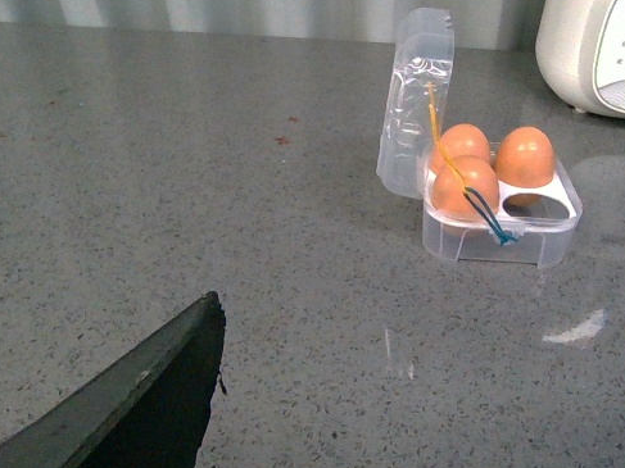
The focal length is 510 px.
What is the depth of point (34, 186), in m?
0.38
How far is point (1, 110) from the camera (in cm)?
48.9
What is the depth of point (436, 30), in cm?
26.8
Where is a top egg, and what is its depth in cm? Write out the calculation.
Location: (525, 158)
Opposite edges: (496, 157), (553, 157)
Span in pixels = 553 - 496 = 57 px
True span ≈ 3.8 cm
Depth = focal length · true span / span in pixels = 510 · 3.8 / 57 = 34.0 cm
